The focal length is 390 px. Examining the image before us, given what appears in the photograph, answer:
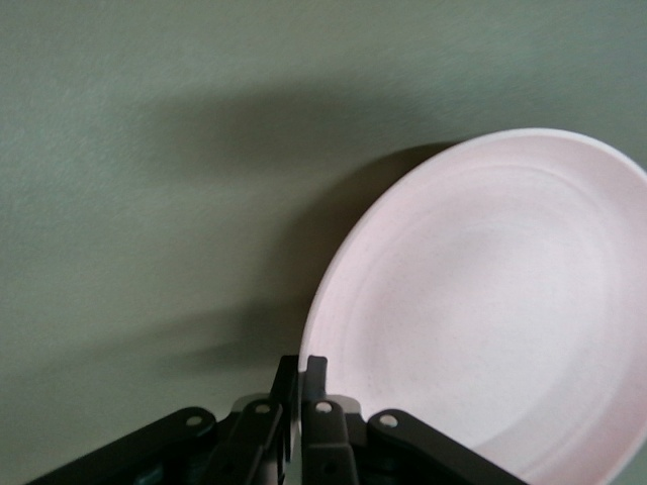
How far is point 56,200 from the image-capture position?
5.65 inches

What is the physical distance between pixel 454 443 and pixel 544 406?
139mm

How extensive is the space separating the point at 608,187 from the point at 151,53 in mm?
192

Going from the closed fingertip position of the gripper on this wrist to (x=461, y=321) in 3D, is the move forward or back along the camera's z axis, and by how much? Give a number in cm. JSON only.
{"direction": "forward", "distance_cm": 2.2}

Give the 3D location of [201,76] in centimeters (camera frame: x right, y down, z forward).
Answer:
(-4.6, -6.3, 14.3)

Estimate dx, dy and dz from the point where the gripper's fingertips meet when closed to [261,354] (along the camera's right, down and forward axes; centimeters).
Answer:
(-1.9, -1.3, 1.4)

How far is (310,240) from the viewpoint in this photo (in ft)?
0.557

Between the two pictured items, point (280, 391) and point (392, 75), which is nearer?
point (280, 391)

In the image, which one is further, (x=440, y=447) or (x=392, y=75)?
(x=392, y=75)

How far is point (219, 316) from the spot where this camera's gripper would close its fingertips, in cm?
4.8

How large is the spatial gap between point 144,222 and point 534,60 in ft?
0.584

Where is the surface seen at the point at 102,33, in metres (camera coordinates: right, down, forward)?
(-0.077, -0.073, 0.133)

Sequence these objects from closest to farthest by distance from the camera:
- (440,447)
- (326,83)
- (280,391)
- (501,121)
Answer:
(440,447) → (280,391) → (326,83) → (501,121)

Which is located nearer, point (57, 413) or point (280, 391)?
point (280, 391)

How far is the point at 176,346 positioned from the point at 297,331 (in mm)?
53

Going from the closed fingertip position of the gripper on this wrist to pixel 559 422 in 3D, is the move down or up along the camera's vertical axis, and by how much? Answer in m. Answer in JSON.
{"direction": "down", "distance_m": 0.031}

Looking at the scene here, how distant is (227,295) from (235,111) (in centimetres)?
7.5

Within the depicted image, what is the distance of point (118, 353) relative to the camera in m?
0.163

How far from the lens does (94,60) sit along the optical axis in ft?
0.442

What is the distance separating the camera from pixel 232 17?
14.0 cm

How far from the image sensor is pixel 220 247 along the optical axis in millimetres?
161

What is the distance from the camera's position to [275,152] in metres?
0.157

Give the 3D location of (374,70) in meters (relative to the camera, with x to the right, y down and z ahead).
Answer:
(0.019, -0.071, 0.156)

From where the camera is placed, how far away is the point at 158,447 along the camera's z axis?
0.323ft

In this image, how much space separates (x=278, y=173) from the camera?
6.26 inches

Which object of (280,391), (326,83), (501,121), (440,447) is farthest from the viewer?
(501,121)

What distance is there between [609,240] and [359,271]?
4.82 inches
